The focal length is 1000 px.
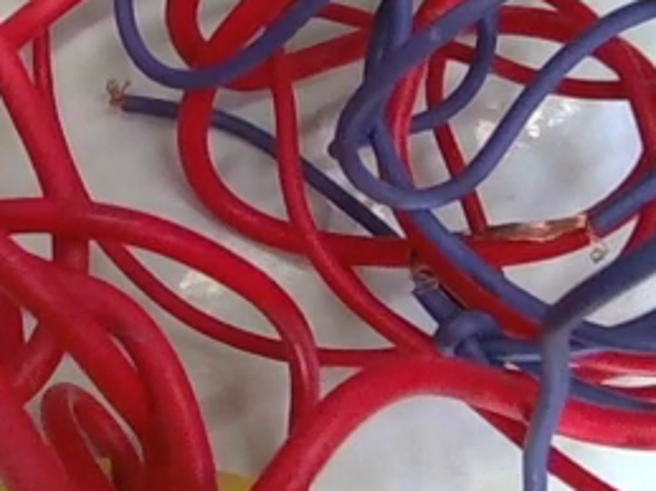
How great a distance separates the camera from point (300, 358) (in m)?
0.091

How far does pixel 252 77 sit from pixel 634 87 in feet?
0.123

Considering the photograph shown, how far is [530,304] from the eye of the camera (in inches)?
3.54

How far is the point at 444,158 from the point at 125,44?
35 millimetres

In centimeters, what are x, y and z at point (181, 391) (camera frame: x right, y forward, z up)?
(-1.0, 7.0, -1.0)

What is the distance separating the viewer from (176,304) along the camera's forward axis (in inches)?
3.85

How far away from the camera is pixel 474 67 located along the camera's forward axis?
0.318 ft

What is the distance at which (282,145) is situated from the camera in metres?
0.097

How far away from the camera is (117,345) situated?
0.227 feet

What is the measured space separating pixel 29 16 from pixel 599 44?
0.051 metres

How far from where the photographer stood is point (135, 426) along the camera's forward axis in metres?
0.071

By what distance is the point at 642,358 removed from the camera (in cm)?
9.0

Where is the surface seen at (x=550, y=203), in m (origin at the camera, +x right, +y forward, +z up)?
(0.024, 0.114, 0.005)

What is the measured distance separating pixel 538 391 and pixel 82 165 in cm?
4.8

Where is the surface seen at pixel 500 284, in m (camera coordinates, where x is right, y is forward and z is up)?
(0.014, 0.091, -0.003)

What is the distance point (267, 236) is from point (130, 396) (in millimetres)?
33

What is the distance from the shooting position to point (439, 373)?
0.261 feet
